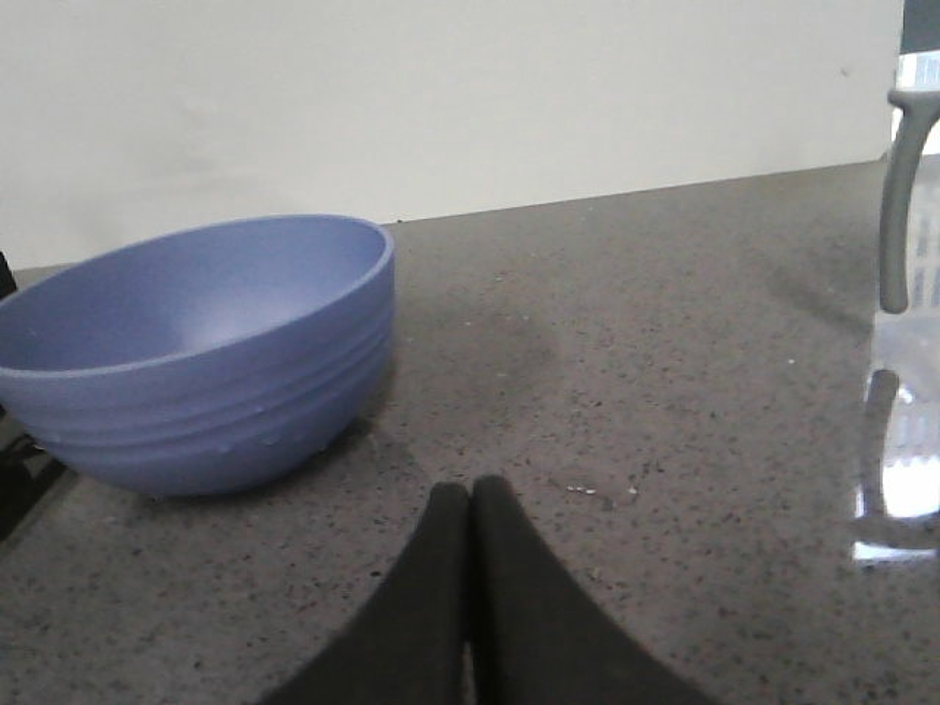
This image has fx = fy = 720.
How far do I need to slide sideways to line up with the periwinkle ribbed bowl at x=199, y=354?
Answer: 7.6 cm to the left
